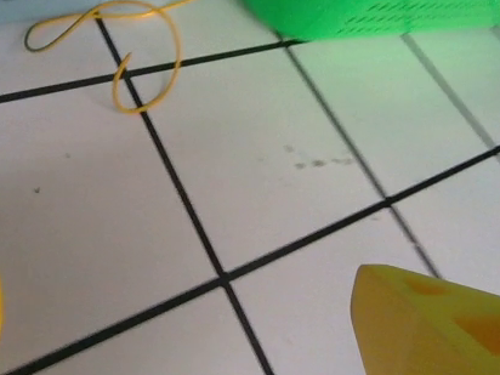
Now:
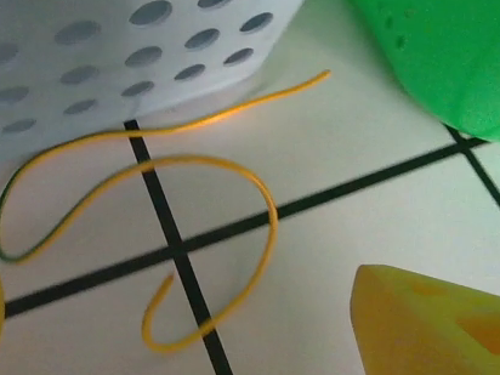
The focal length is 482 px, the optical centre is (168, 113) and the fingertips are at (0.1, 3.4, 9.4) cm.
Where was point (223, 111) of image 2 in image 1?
[149, 11]
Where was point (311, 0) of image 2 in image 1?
out of view
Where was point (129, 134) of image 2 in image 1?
[94, 16]
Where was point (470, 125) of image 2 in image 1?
[285, 28]
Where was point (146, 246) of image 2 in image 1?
[107, 70]
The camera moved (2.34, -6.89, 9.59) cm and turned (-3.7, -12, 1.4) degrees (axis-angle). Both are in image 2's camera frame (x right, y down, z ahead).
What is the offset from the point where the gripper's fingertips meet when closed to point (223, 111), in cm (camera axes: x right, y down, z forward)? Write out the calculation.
Same point in image 1: (149, 11)
Lens distortion: small
With the camera's turn undone = (149, 11) rotated by (3.7, 12, -1.4) degrees = (248, -24)
Parallax in y = -24 - 111 = -135 px
Pixels from centre = -24 - 113 = -137 px
Depth = (focal length * move down - pixels from centre * move ahead) / parallax = (482 * (-6.89) - (-137) * 9.59) / (-135) = (-3320.98 - (-1313.83)) / (-135) = -2007.15 / (-135) = 14.9 cm
Right of the camera = (x - centre x) * depth / focal length = (223 - 168) * 14.9 / 482 = 1.7 cm
Down from the camera = (y - centre y) * depth / focal length = (111 - 113) * 14.9 / 482 = -0.1 cm
From the fingertips = (right, down, depth) - fingertips = (1.7, -0.1, 14.9) - (0.1, 3.4, 9.4) = (1.6, -3.5, 5.5) cm
Between the fingers? no
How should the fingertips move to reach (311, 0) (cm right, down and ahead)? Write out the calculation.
Same point in image 1: out of view, so can't triangulate
Estimated depth ≈ 17.4 cm
Right of the camera = (x - centre x) * depth / focal length = (311 - 168) * 17.4 / 482 = 5.2 cm
Down from the camera = (y - centre y) * depth / focal length = (0 - 113) * 17.4 / 482 = -4.1 cm
From the fingertips = (right, down, depth) - fingertips = (5.2, -4.1, 17.4) - (0.1, 3.4, 9.4) = (5.1, -7.5, 8.0) cm
Between the fingers? no
